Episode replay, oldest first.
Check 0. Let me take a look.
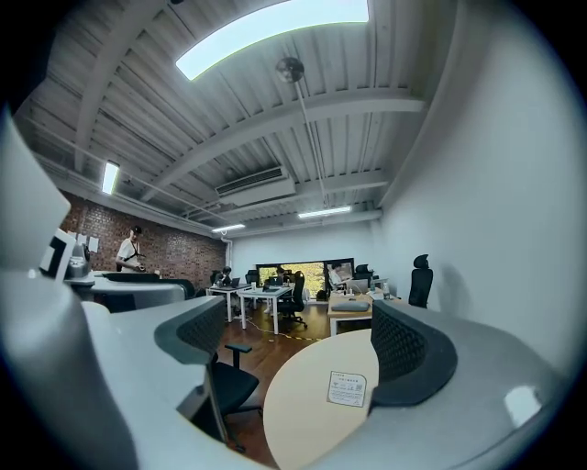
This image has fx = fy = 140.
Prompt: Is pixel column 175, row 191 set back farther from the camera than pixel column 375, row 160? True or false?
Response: True

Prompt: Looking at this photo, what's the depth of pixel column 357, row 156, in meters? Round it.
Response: Maybe 2.1 meters.

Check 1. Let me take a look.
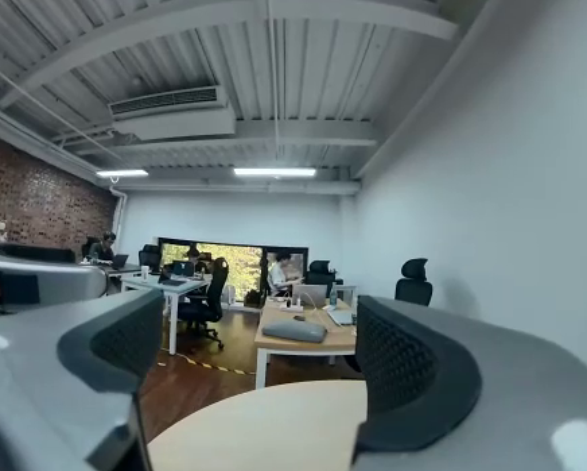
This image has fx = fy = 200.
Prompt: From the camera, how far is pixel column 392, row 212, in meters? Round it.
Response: Somewhere near 2.5 meters.

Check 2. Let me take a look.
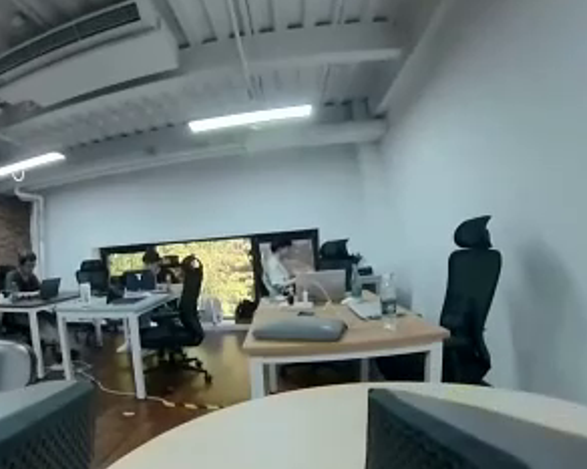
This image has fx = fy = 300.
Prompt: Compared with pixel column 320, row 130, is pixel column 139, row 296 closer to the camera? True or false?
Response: True

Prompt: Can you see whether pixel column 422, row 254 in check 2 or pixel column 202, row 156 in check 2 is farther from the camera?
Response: That would be pixel column 202, row 156 in check 2.

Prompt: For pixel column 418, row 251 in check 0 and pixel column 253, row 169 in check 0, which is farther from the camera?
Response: Pixel column 253, row 169 in check 0 is more distant.

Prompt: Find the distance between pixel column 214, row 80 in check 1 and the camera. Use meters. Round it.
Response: Roughly 1.6 meters from the viewpoint.

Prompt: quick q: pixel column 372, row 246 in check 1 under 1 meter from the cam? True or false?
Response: False

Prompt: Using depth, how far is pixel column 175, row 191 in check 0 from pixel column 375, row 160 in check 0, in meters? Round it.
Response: Best guess: 4.3 meters.

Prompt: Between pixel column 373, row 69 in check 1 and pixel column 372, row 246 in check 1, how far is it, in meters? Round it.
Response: Best guess: 2.3 meters.

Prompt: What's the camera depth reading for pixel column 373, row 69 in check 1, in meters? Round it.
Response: It's 1.6 meters away.

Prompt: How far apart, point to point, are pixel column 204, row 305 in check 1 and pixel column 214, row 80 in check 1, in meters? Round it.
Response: ~2.6 meters

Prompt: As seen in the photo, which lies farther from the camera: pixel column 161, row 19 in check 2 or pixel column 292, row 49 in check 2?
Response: Pixel column 292, row 49 in check 2, by depth.

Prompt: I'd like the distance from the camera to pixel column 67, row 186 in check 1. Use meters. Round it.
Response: Estimated at 2.5 meters.

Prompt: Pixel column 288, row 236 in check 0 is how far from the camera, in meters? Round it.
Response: I'd say 4.7 meters.

